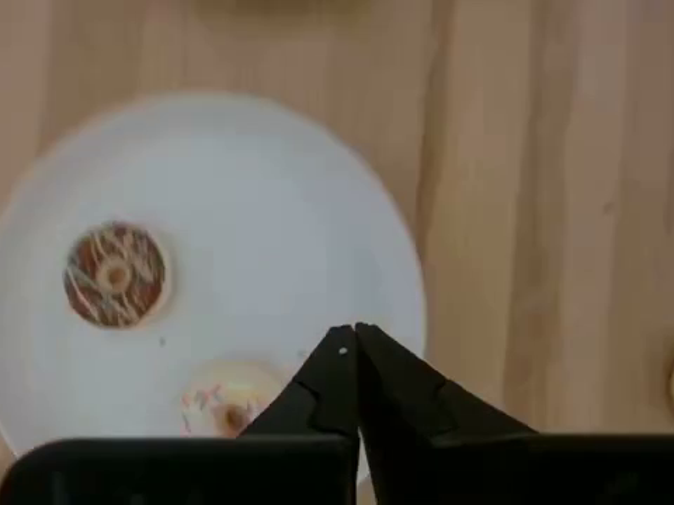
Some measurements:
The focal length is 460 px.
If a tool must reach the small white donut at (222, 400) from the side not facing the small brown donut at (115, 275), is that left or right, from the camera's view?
right
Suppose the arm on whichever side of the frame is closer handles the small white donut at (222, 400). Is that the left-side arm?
yes
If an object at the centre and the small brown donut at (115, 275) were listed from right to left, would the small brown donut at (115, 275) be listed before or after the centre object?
after
